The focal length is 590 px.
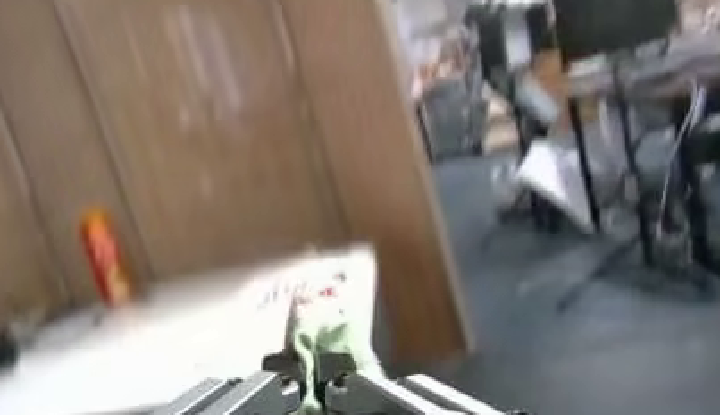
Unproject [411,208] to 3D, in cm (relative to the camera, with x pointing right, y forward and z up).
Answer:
(9.0, 109.7, -0.2)

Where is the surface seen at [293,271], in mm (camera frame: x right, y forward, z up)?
(-122, 1049, -114)

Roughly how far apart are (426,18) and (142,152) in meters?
6.208

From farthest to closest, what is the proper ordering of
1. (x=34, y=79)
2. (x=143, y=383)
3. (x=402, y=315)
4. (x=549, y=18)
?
(x=549, y=18) → (x=34, y=79) → (x=402, y=315) → (x=143, y=383)

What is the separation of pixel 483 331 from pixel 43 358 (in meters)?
1.775

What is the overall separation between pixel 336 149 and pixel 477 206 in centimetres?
300.9

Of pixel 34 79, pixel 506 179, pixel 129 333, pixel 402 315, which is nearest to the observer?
pixel 129 333

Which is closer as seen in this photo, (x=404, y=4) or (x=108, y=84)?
(x=108, y=84)

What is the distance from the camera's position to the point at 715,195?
3211 millimetres

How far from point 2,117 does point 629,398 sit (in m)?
1.601

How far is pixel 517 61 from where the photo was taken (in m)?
2.982

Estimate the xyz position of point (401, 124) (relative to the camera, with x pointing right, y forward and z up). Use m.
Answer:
(0.065, 1.011, 0.139)

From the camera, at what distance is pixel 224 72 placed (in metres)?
1.341

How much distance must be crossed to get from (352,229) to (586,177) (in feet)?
7.112

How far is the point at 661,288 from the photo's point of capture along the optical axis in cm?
233.0

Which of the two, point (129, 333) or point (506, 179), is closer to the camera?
point (129, 333)

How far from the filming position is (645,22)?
6.763 ft

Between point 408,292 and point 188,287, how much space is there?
1.470ft

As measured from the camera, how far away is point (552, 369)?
0.569m

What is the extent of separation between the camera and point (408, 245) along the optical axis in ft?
3.802

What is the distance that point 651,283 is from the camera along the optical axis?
94.61 inches

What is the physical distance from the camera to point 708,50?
103.55 inches

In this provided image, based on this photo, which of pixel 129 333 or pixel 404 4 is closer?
pixel 129 333
